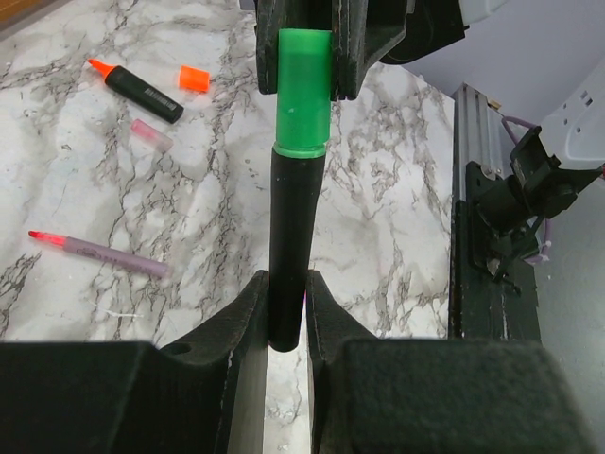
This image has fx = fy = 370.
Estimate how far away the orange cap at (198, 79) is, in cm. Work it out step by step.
Actual span ≈ 3.1 cm
Endpoints: (180, 76), (209, 81)
Span in the image = √((209 - 180)² + (81 - 76)²) = 29 px
Depth = focal length × actual span / span in the image = 370 × 3.1 / 29 = 39.6 cm
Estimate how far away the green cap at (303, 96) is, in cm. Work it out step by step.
Actual span ≈ 3.3 cm
Endpoints: (301, 158), (306, 29)
Span in the image = √((306 - 301)² + (158 - 29)²) = 129 px
Depth = focal length × actual span / span in the image = 370 × 3.3 / 129 = 9.5 cm
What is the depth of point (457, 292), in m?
0.446
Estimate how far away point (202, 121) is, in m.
0.402
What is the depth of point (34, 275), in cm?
26.6
